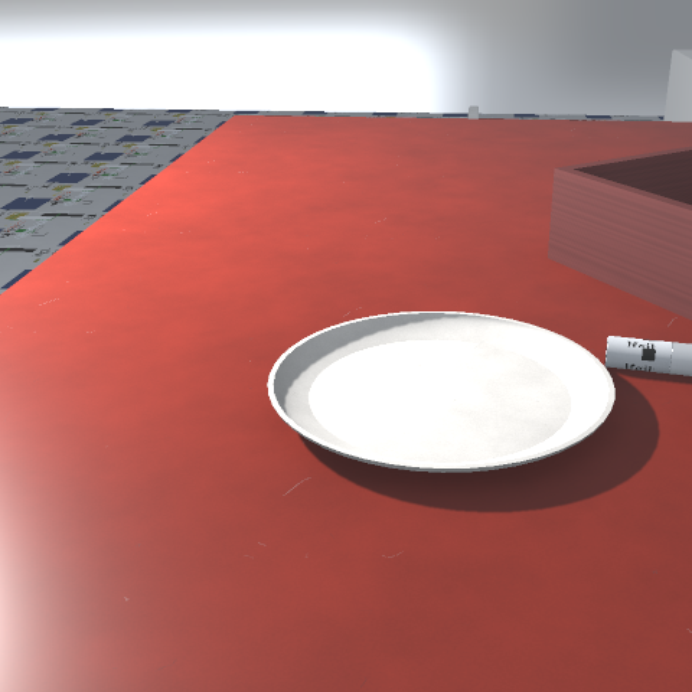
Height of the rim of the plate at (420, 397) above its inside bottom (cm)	0.8
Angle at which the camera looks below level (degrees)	25
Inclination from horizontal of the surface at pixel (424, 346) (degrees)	1
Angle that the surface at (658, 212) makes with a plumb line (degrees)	0
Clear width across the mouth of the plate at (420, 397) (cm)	14.0
